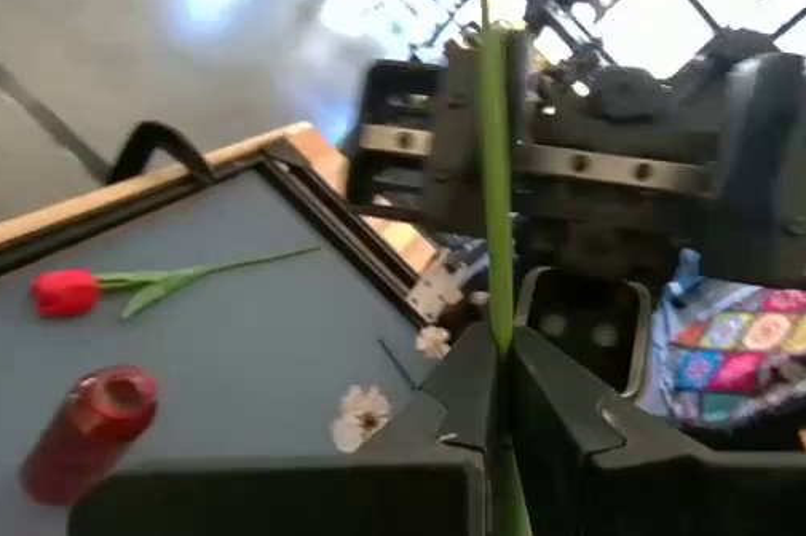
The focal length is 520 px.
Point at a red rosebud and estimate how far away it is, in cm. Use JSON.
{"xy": [63, 289], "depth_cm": 43.1}
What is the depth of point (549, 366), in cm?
8.3
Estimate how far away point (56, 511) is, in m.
0.365
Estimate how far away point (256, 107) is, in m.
2.228
